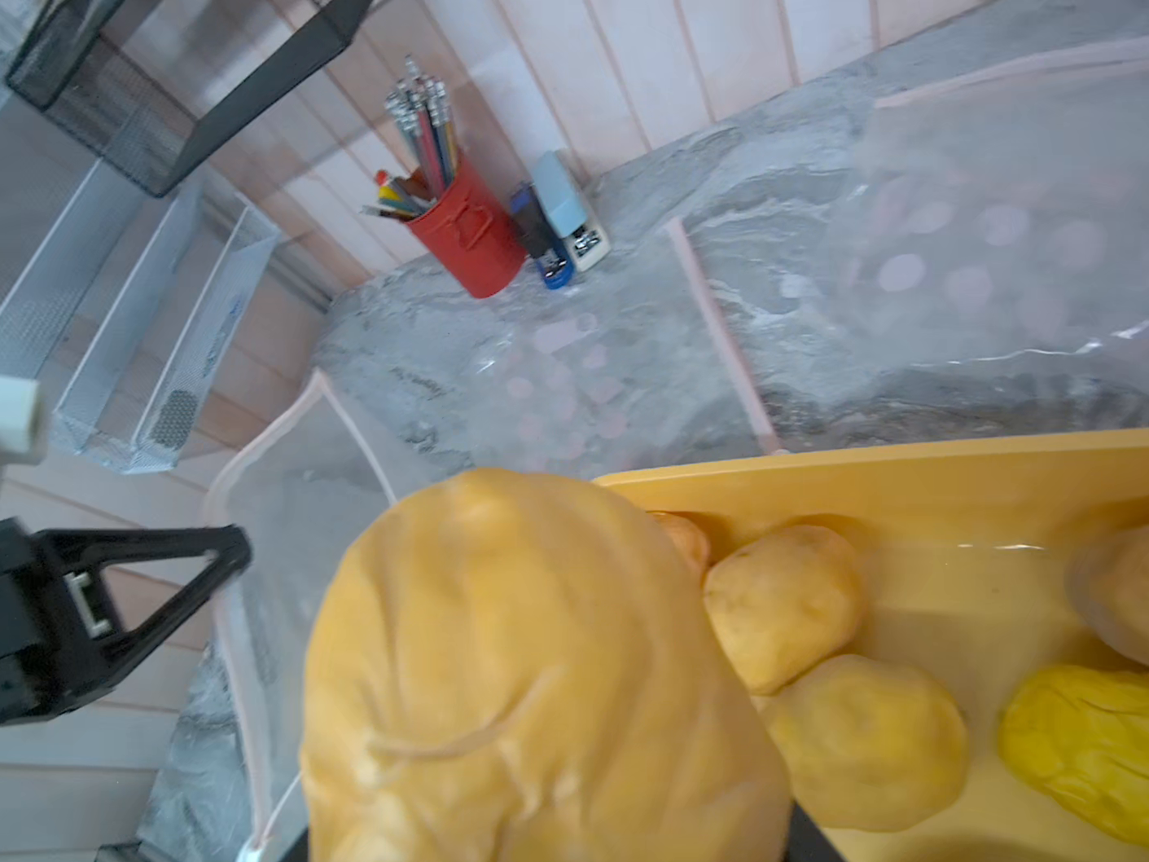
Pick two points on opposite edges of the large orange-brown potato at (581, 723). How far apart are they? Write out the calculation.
Physical size ≈ 5.9 cm
Edge pixels: (304, 723), (762, 723)
Size in pixels = 762 - 304 = 458 px
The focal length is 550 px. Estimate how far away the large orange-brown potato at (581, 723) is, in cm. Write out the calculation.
Depth = focal length * physical size / size in pixels = 550 * 5.9 / 458 = 7.1 cm
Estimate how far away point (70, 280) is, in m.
0.566
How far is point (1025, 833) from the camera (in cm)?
24.3
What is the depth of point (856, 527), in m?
0.315
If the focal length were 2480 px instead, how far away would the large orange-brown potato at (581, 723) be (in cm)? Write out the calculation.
Depth = focal length * physical size / size in pixels = 2480 * 5.9 / 458 = 31.9 cm
